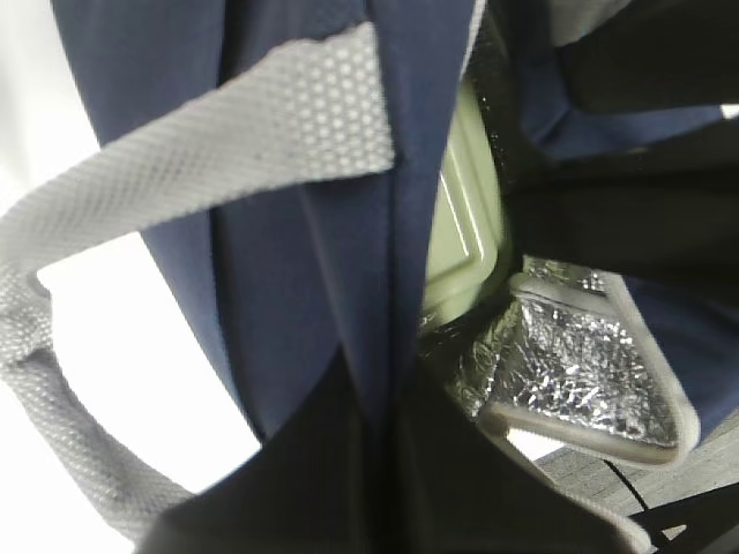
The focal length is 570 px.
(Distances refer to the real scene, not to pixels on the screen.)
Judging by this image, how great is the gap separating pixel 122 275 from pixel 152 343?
3.9 centimetres

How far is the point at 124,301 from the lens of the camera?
0.286 meters

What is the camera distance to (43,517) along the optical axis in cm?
29.3

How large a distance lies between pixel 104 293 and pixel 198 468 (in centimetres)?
10.9

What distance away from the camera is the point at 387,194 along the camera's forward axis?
8.3 centimetres

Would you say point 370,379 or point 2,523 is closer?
point 370,379

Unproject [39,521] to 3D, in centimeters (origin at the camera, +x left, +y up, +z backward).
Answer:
(16.8, -13.4, -29.2)

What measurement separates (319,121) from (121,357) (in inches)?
9.89

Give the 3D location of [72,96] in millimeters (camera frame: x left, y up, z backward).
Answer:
(136, 74, -262)

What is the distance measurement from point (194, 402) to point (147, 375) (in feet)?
0.095

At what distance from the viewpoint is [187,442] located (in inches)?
12.19

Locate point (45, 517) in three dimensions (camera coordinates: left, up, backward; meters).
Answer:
(0.166, -0.133, -0.293)

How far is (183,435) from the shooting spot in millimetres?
308

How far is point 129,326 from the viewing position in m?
0.289

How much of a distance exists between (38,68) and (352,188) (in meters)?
0.237

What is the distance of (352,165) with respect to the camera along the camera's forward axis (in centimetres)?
8.1

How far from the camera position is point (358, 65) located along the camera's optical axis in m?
0.077

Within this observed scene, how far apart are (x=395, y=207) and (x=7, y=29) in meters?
0.249

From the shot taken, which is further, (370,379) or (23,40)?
(23,40)

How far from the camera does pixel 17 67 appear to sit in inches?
9.96

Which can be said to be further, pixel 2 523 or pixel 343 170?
pixel 2 523
